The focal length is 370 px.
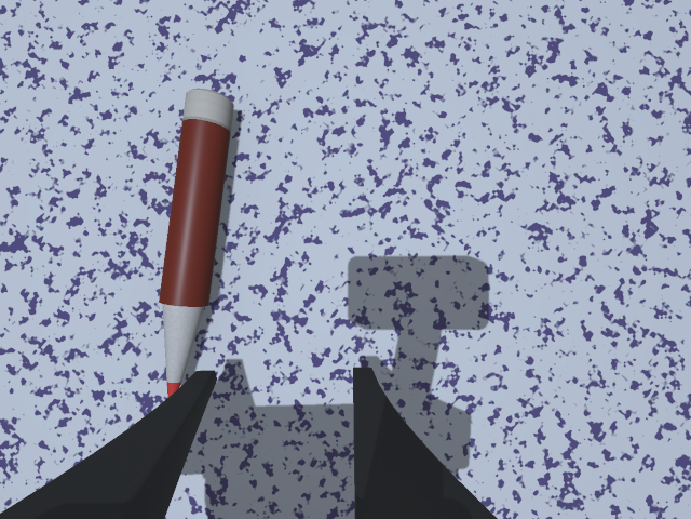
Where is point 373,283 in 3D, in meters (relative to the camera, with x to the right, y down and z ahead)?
(0.011, 0.009, 0.142)

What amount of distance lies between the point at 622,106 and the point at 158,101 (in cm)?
17.9

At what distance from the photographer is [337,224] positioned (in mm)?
142

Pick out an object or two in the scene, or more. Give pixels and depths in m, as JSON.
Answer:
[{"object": "marker", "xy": [193, 224], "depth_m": 0.127}]

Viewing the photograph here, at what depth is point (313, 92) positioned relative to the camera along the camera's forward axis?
144 mm

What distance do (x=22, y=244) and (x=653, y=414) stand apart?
0.249m

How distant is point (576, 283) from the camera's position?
141 millimetres

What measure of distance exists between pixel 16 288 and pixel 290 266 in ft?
0.349

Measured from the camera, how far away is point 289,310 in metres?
0.142

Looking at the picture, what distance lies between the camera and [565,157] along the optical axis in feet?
0.466

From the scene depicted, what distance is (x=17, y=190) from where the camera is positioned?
0.474ft

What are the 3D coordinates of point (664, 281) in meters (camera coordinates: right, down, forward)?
(0.121, 0.008, 0.140)

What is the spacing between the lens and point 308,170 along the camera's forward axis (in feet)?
0.470

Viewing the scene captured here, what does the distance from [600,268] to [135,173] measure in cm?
18.2

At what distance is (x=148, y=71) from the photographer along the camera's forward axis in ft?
0.476
